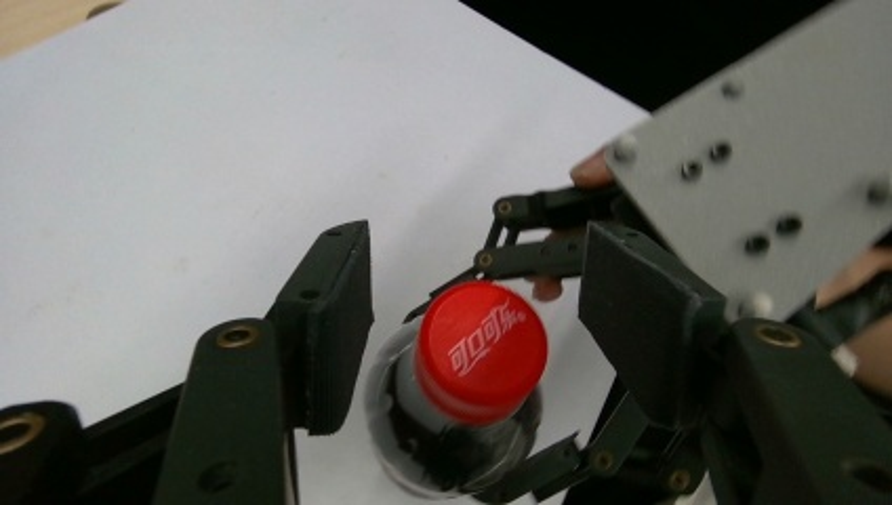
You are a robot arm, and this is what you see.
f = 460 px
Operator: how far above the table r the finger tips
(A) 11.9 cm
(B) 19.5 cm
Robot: B
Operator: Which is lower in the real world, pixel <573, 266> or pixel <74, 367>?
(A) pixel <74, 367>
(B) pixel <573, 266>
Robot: A
